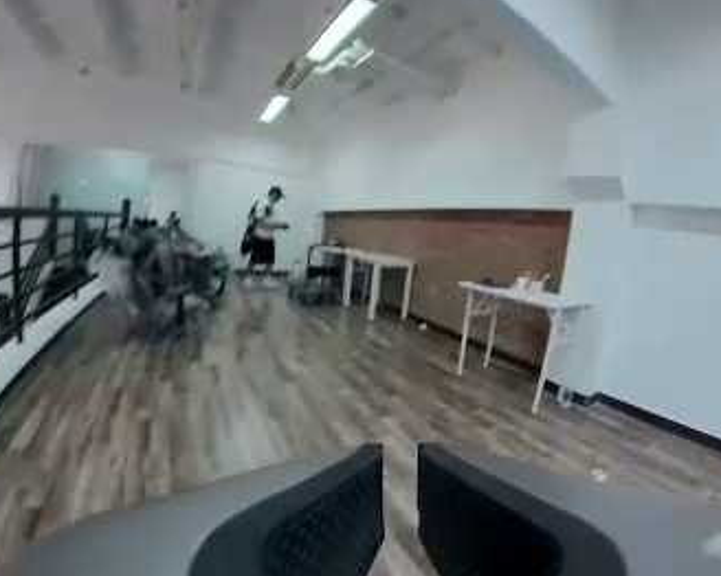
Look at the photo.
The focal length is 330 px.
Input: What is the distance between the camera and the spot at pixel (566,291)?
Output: 220.0 centimeters.
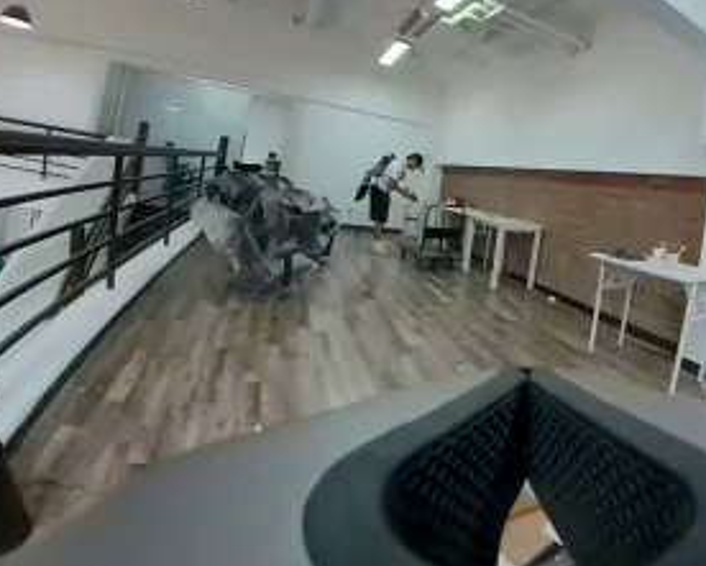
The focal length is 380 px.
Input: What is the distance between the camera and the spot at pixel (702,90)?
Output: 176.4 centimeters.
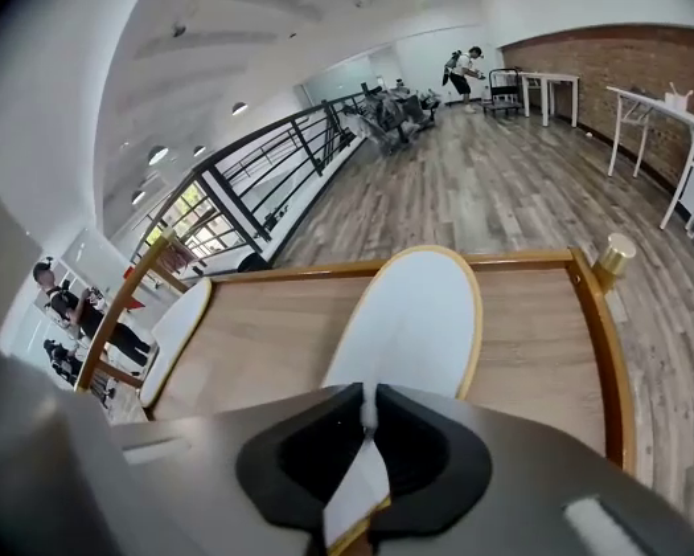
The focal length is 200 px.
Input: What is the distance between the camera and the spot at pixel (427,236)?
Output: 117.5 centimeters.
